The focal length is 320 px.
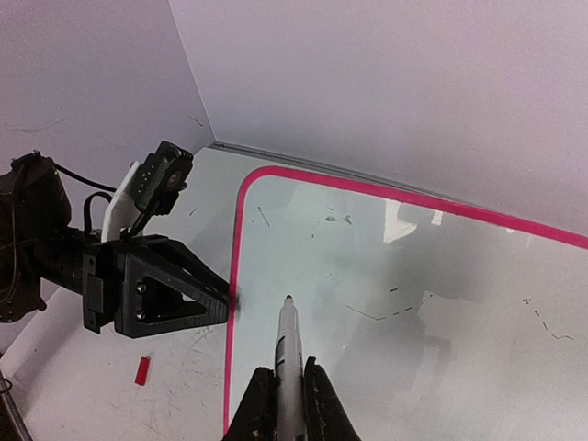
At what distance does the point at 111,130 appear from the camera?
1.863ft

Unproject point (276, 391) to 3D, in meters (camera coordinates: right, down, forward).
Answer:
(-0.003, 0.048, 0.080)

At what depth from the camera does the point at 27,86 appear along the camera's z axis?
1.261 feet

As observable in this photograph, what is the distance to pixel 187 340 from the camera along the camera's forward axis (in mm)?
406

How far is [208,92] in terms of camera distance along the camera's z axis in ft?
2.32

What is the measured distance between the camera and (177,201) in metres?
0.63

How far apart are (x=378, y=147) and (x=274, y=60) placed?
25.4 cm

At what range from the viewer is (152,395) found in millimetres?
352

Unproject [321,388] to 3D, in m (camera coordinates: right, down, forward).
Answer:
(0.009, 0.043, 0.075)

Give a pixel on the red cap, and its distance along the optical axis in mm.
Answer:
[141, 369], 377 mm

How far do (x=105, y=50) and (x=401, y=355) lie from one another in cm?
67.4

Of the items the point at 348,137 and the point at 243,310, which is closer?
the point at 243,310

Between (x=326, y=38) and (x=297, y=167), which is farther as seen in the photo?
(x=297, y=167)

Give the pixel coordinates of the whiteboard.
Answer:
(412, 368)

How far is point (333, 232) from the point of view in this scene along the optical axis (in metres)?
0.18

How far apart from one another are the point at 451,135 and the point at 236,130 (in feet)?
1.65

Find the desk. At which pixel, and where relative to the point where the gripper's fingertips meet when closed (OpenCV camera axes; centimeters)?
[185,395], offset (-13.3, 17.1, 25.5)

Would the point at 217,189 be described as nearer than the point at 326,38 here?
No

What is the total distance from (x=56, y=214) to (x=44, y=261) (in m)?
0.04

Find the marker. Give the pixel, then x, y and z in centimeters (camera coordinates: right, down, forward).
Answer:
[287, 341], at (0.0, 4.4, 11.1)

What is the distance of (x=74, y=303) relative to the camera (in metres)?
0.48
